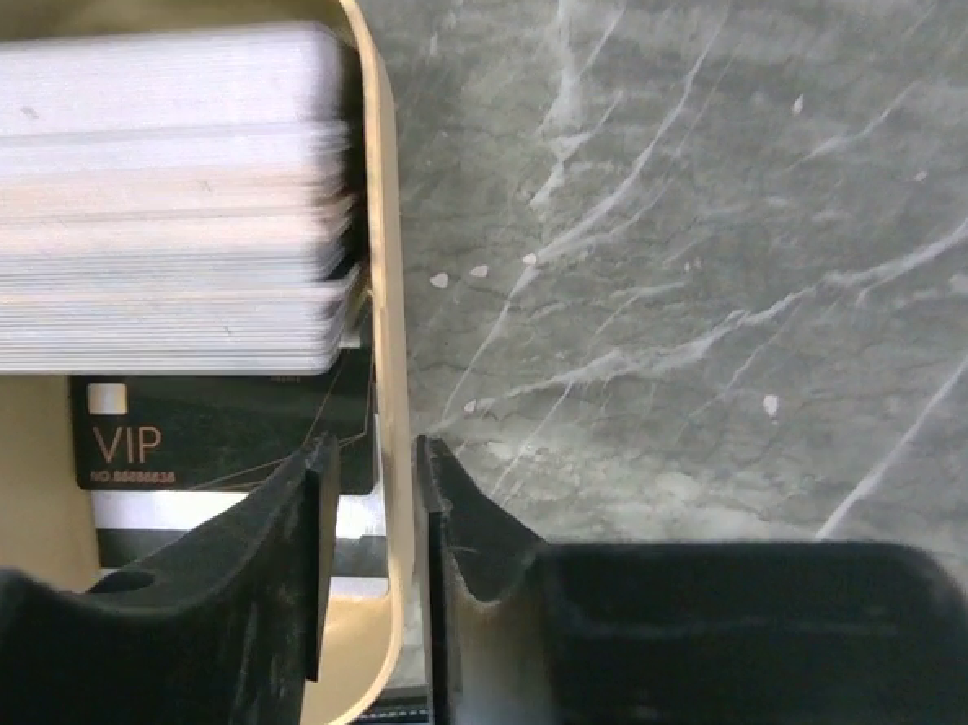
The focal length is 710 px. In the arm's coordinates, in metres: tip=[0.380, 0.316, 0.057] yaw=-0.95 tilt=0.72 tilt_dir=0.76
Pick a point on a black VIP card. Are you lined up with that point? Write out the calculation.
Black VIP card: at (173, 434)
Going straight down, the gripper lands at: (380, 448)
Gap right in the image ≈ -0.064 m
Gap up in the image ≈ -0.008 m
Image right, in the arm's axes = (cos(yaw), sin(yaw)) = (cos(-0.95), sin(-0.95)) = (0.582, -0.813)
Image up, in the arm's axes = (-sin(yaw), cos(yaw)) = (0.813, 0.582)
Move = gap right × image right + gap up × image up = -0.064 × (0.582, -0.813) + (-0.008) × (0.813, 0.582) = (-0.044, 0.047) m
New position = tip + move = (0.380, 0.316) + (-0.044, 0.047) = (0.336, 0.363) m
Length of the move = √((-0.044)² + 0.047²) = 0.064 m
Lined up (within 0.02 m)? 0.064 ≥ 0.02, so no
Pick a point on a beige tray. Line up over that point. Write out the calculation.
Beige tray: at (38, 541)
Going straight down, the gripper lands at: (380, 448)
Gap right in the image ≈ -0.093 m
Gap up in the image ≈ -0.033 m
Image right, in the arm's axes = (cos(yaw), sin(yaw)) = (cos(-0.95), sin(-0.95)) = (0.582, -0.813)
Image up, in the arm's axes = (-sin(yaw), cos(yaw)) = (0.813, 0.582)
Move = gap right × image right + gap up × image up = -0.093 × (0.582, -0.813) + (-0.033) × (0.813, 0.582) = (-0.081, 0.056) m
New position = tip + move = (0.380, 0.316) + (-0.081, 0.056) = (0.299, 0.372) m
Length of the move = √((-0.081)² + 0.056²) = 0.098 m
Already lined up (within 0.02 m)? 0.098 ≥ 0.02, so no
